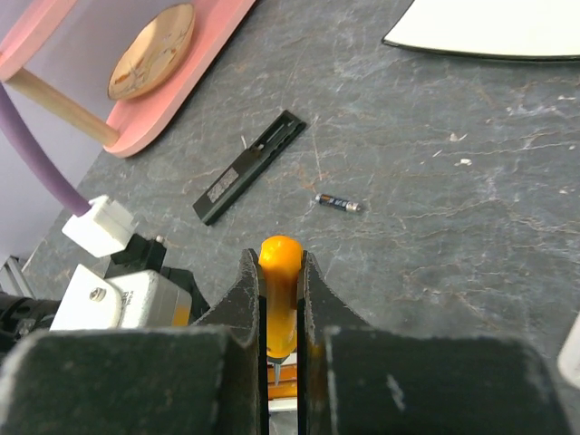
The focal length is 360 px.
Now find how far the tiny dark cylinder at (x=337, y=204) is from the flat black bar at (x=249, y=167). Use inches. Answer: 4.6 in.
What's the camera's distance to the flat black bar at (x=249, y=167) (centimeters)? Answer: 37.2 cm.
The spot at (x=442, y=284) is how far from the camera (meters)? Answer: 0.235 m.
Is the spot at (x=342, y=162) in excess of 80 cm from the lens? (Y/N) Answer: N.
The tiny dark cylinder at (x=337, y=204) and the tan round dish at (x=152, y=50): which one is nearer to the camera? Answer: The tiny dark cylinder.
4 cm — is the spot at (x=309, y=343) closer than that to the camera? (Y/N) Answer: N.
